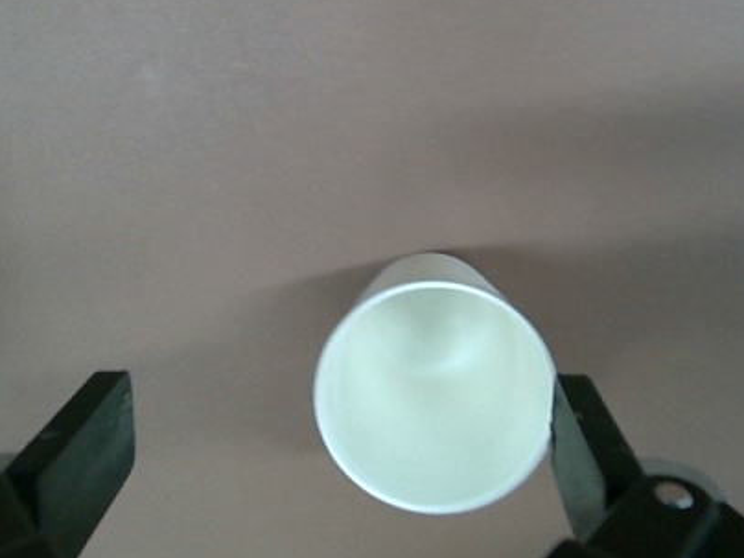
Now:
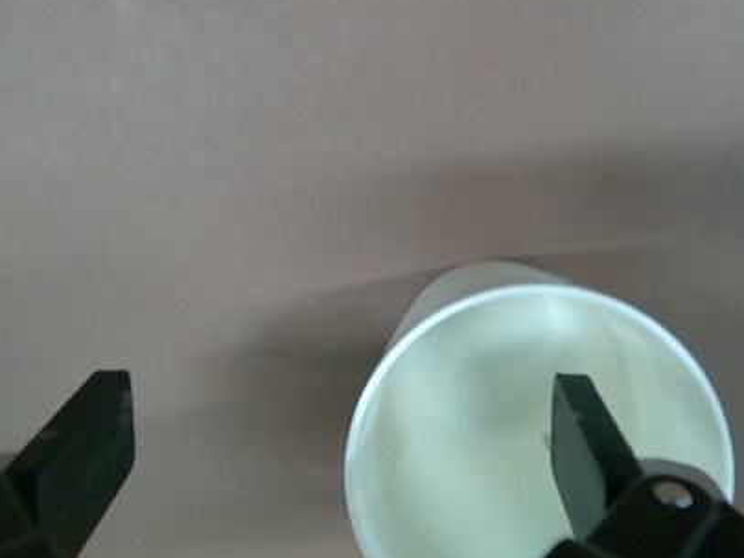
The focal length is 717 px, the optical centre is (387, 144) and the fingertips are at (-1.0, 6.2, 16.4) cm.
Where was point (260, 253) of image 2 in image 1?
[257, 249]
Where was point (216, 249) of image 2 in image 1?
[224, 248]
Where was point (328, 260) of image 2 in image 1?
[307, 253]
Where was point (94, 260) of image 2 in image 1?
[137, 259]
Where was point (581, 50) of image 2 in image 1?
[494, 93]
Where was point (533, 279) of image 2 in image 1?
[453, 275]
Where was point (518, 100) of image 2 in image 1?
[446, 132]
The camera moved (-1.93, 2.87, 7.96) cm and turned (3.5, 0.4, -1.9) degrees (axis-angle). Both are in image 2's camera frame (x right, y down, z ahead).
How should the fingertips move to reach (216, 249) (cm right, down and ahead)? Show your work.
In image 1: (224, 248)
Lens distortion: small
Corrected for the turn = (224, 248) rotated by (-3.5, -0.4, 1.9) degrees = (213, 288)
Shift in y = 288 - 249 = 39 px
Pixels from centre = 288 - 144 = 144 px
Depth = (focal length * move down - pixels from centre * move ahead) / shift = (717 * 2.87 - 144 * 7.96) / 39 = (2057.79 - 1146.24) / 39 = 911.55 / 39 = 23.4 cm
Right of the camera = (x - centre x) * depth / focal length = (216 - 387) * 23.4 / 717 = -5.6 cm
Down from the camera = (y - centre y) * depth / focal length = (249 - 144) * 23.4 / 717 = 3.4 cm
Offset = (right, down, depth) - fingertips = (-5.6, 3.4, 23.4) - (-1.0, 6.2, 16.4) = (-4.6, -2.8, 7.0) cm
Between the fingers? no
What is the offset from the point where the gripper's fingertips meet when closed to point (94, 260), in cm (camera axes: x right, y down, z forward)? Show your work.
In image 1: (137, 259)
Lens distortion: small
Corrected for the turn = (137, 259) rotated by (-3.5, -0.4, 1.9) degrees = (124, 296)
Shift in y = 296 - 260 = 36 px
Pixels from centre = 296 - 144 = 152 px
Depth = (focal length * move down - pixels from centre * move ahead) / shift = (717 * 2.87 - 152 * 7.96) / 36 = (2057.79 - 1209.92) / 36 = 847.87 / 36 = 23.6 cm
Right of the camera = (x - centre x) * depth / focal length = (94 - 387) * 23.6 / 717 = -9.6 cm
Down from the camera = (y - centre y) * depth / focal length = (260 - 144) * 23.6 / 717 = 3.8 cm
Offset = (right, down, depth) - fingertips = (-9.6, 3.8, 23.6) - (-1.0, 6.2, 16.4) = (-8.6, -2.4, 7.2) cm
Between the fingers? no
